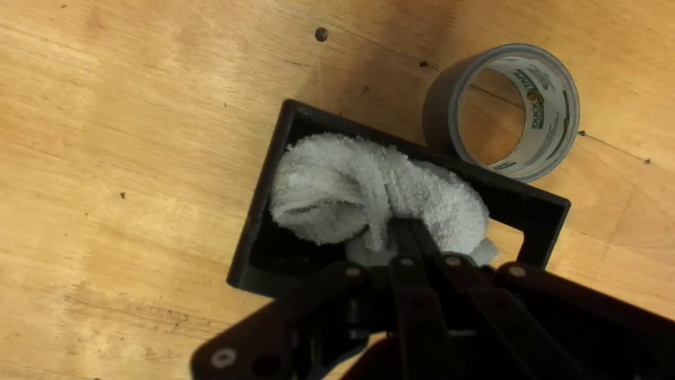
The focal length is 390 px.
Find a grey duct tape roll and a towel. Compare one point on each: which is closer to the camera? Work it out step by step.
Grey duct tape roll: at (540, 77), depth ≈ 26.6 cm
Towel: at (350, 183), depth ≈ 17.4 cm
Compare the depths: 17.4 < 26.6
Closer: towel
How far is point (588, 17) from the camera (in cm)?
29.6
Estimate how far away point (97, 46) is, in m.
0.253
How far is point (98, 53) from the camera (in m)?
0.254
